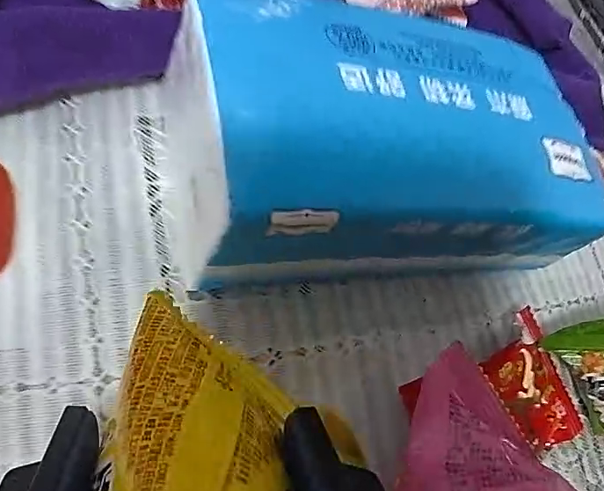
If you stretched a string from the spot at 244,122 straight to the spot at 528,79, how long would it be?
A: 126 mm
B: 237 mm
A
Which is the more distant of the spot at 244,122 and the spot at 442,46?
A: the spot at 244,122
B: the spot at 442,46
B
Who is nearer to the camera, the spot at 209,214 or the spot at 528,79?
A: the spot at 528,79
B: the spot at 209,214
B
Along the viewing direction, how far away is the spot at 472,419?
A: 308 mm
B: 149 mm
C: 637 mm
B
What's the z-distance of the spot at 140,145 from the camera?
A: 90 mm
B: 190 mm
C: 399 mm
B
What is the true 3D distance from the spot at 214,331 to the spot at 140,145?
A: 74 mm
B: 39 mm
A
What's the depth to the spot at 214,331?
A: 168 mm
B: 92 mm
A
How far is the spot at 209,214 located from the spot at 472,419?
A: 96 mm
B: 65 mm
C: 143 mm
A
